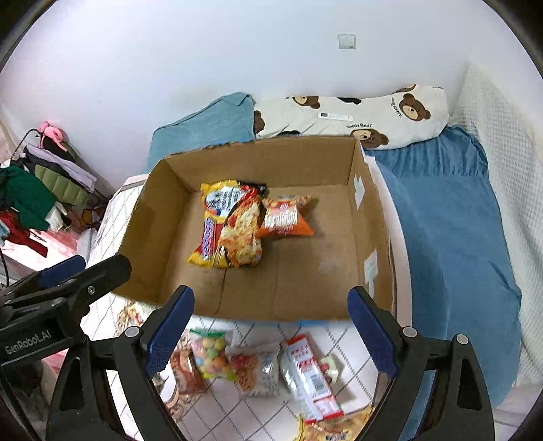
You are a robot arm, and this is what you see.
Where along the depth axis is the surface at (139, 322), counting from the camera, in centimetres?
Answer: 32.4 centimetres
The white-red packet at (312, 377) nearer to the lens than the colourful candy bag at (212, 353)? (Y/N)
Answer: Y
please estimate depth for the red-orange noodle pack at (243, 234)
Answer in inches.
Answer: 12.4 inches
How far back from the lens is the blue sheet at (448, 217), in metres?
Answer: 0.591 metres
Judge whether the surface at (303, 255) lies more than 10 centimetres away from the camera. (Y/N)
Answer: Y
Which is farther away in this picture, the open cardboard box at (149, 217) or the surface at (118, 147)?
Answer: the surface at (118, 147)
